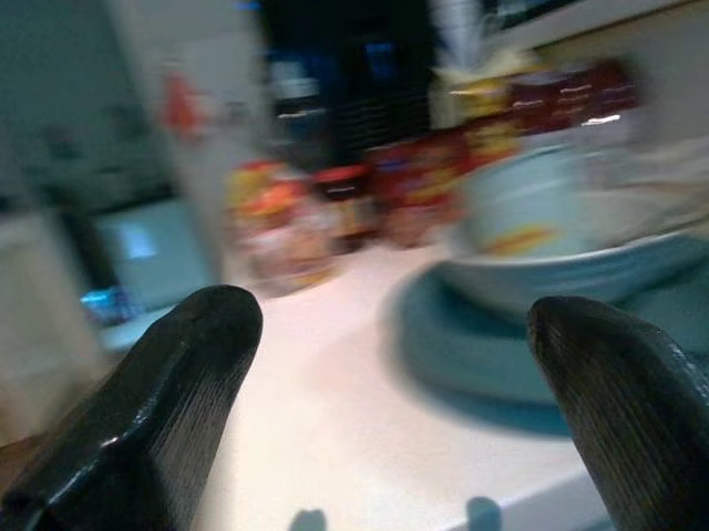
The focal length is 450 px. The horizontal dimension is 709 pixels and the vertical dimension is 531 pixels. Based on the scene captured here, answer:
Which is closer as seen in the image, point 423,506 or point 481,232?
point 423,506

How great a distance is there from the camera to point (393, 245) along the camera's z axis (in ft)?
1.868

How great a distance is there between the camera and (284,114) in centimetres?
59.1

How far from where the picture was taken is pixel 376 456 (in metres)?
0.241

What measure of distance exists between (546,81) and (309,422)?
0.499 metres

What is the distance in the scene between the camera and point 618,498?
0.072m

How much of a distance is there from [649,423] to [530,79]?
1.949 feet

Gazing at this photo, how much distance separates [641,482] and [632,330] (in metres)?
0.023

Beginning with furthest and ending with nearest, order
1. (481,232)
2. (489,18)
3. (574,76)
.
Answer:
(489,18) > (574,76) > (481,232)

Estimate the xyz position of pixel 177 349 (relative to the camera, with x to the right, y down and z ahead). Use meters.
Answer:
(-0.028, 0.013, 0.068)

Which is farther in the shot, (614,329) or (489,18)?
(489,18)

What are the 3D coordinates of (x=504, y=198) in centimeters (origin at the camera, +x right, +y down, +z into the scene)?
(9.7, -4.4, 30.1)

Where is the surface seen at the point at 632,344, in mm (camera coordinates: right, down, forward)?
(43, 13, 71)

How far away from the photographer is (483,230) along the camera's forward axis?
316 millimetres

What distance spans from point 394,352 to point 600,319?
0.258 meters

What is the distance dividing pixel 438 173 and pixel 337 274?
0.556 feet

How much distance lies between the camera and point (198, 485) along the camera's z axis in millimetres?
74

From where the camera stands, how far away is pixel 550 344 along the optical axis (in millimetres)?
95

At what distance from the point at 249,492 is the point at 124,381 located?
8.09 inches

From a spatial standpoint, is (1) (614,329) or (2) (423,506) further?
(2) (423,506)

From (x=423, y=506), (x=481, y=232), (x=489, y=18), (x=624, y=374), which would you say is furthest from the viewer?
(x=489, y=18)

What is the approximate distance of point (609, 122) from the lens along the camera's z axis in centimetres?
55.2

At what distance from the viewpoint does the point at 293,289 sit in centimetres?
49.5
